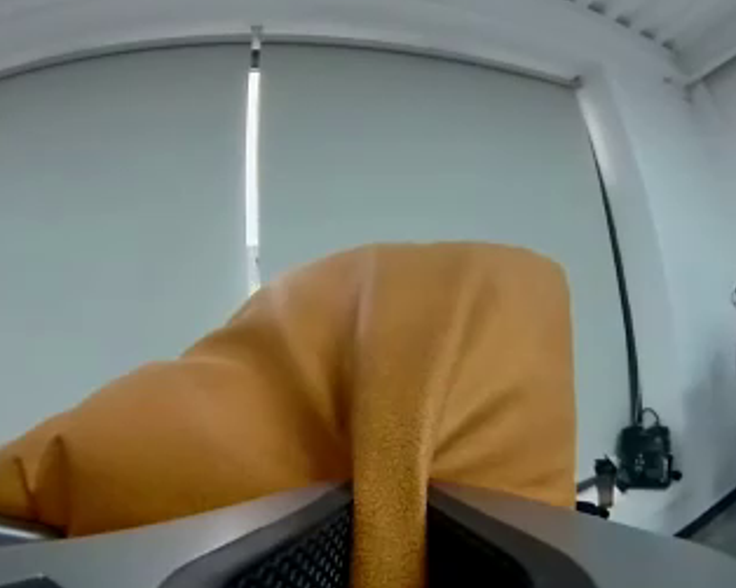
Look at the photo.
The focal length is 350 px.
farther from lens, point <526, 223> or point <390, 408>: point <526, 223>
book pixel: not visible
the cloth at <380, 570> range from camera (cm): 8.2
